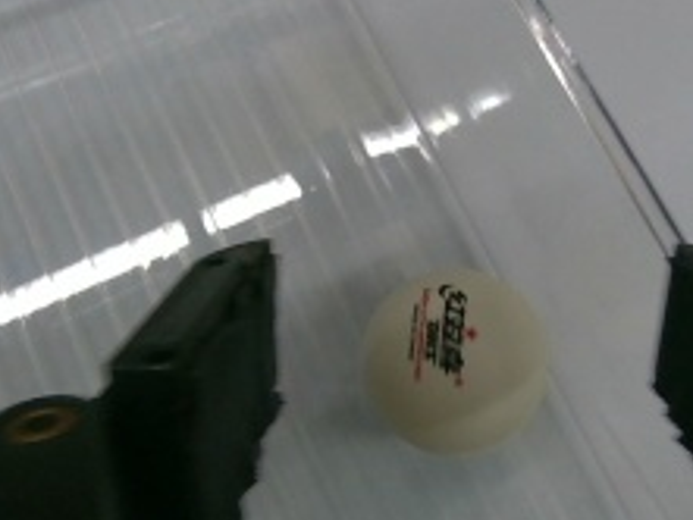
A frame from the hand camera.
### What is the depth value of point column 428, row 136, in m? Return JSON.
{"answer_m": 0.183}

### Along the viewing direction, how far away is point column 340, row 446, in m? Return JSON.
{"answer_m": 0.164}

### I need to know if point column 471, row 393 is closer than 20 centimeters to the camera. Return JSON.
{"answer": true}

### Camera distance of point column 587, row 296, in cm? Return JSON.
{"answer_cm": 17.3}

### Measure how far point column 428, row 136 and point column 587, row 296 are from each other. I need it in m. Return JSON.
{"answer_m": 0.060}

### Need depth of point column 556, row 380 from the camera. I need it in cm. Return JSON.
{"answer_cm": 16.8}

